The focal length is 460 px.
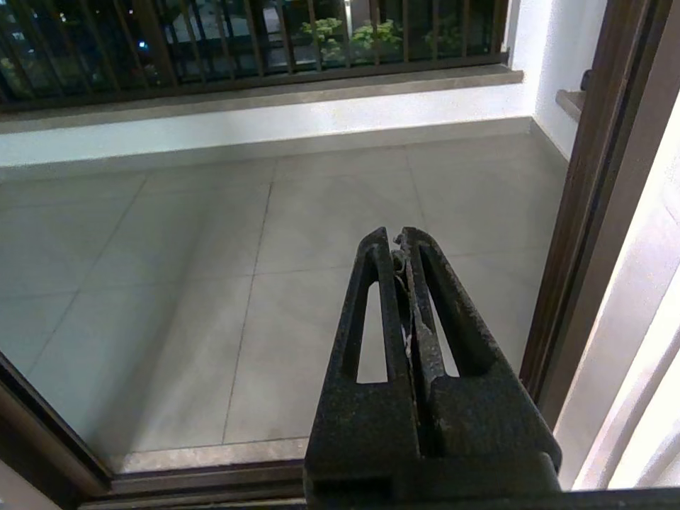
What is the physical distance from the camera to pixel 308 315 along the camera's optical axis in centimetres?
145.4

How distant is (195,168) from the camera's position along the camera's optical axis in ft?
7.066

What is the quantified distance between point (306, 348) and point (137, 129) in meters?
1.515

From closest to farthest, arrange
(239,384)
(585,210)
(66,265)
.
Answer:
(585,210) → (239,384) → (66,265)

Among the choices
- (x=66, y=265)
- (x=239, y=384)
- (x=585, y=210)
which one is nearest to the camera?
(x=585, y=210)

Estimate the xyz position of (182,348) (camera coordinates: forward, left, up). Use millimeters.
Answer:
(1401, 475, -283)

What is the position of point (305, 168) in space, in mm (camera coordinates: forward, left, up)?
(2058, 153, 384)

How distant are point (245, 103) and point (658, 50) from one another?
1958mm

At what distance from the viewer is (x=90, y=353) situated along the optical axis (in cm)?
142.9

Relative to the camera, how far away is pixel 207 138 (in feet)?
7.462

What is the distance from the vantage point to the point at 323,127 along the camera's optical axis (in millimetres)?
2249

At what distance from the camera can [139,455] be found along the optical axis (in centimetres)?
117.7

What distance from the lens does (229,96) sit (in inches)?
86.76

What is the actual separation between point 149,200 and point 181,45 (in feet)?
2.514

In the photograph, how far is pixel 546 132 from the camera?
6.837 ft

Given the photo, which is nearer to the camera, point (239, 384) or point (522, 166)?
point (239, 384)

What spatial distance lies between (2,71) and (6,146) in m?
0.353

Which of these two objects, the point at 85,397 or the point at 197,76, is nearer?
the point at 85,397

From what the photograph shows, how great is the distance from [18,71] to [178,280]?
149.7cm

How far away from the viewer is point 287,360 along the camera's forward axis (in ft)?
4.382

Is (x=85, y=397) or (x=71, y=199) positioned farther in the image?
(x=71, y=199)

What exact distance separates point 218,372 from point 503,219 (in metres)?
1.133

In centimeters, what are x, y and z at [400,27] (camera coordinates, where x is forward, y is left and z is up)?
(214.2, -28.5, 107.4)
